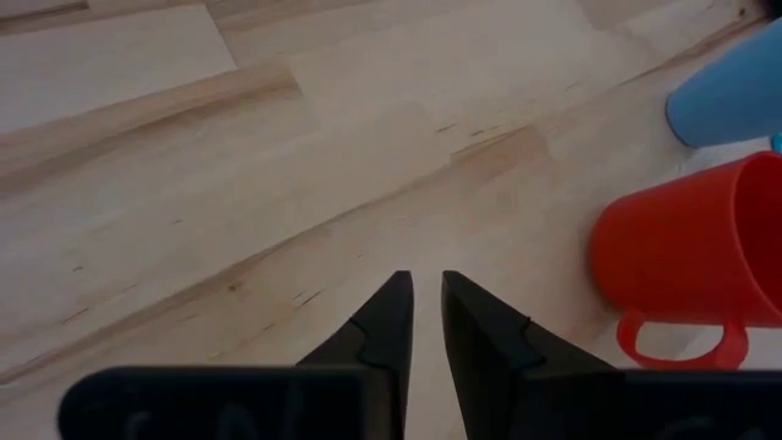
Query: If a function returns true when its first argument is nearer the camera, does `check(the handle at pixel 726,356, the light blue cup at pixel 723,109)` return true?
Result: yes
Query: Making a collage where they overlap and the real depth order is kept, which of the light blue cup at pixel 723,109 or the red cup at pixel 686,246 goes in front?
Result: the red cup
